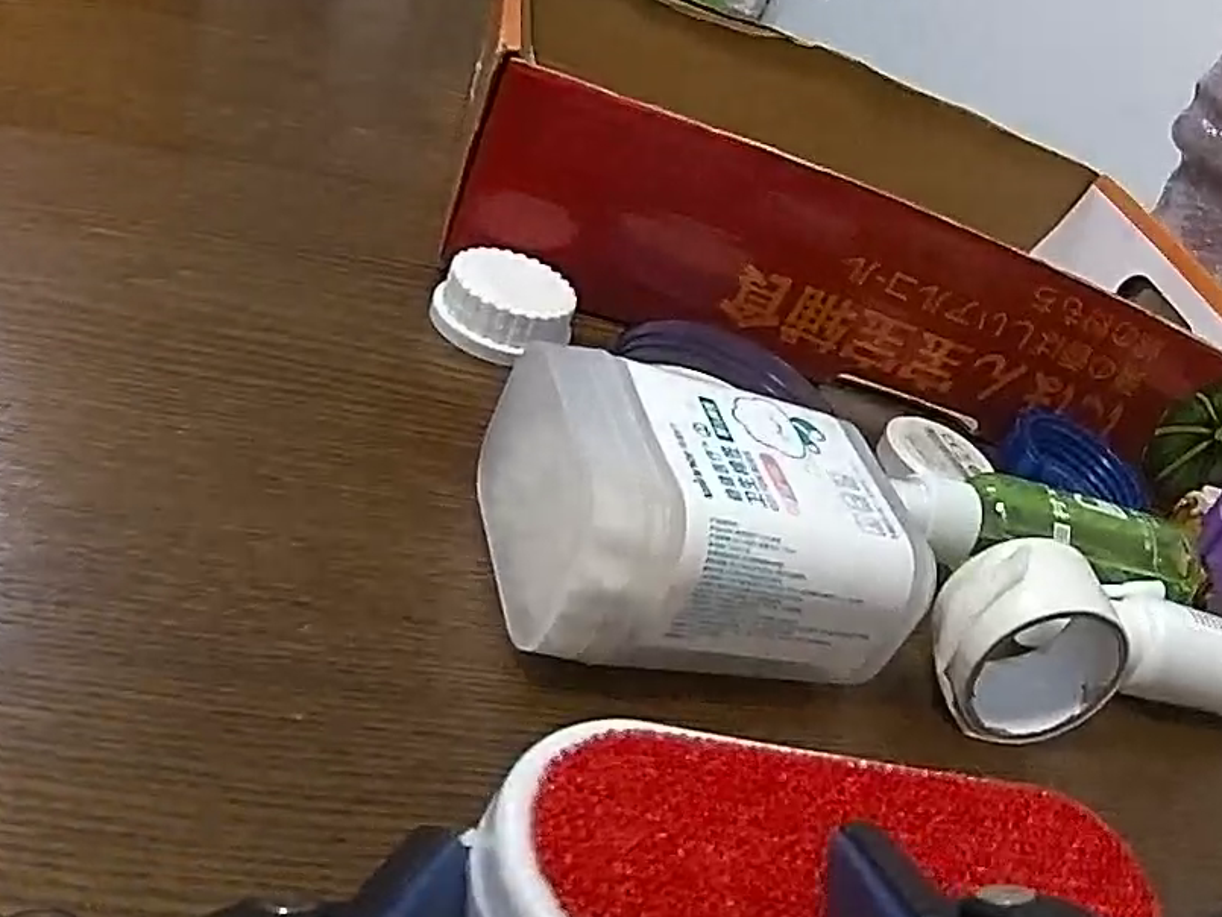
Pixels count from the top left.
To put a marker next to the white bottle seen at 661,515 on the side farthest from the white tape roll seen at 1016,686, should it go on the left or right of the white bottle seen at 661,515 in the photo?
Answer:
left
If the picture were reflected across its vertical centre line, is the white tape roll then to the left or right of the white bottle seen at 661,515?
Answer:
left
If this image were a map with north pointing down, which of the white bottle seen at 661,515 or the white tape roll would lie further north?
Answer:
the white tape roll
